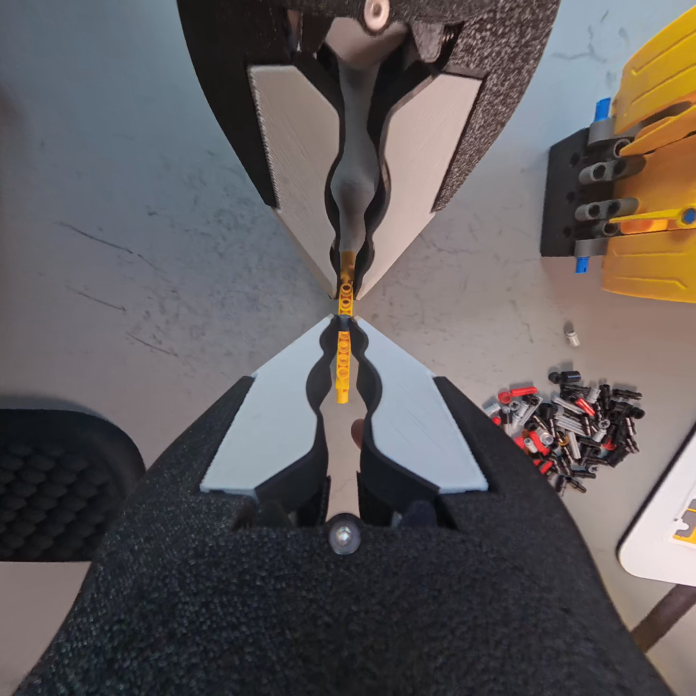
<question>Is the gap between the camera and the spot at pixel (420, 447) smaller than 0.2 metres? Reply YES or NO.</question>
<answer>YES</answer>
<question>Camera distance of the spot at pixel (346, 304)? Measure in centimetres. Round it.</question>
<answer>16</answer>
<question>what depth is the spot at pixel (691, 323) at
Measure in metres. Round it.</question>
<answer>0.18</answer>
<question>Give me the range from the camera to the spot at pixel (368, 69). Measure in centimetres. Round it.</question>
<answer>15</answer>
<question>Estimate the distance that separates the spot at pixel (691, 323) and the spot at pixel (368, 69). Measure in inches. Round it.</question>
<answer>10</answer>
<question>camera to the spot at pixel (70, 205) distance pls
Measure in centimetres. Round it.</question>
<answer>17</answer>
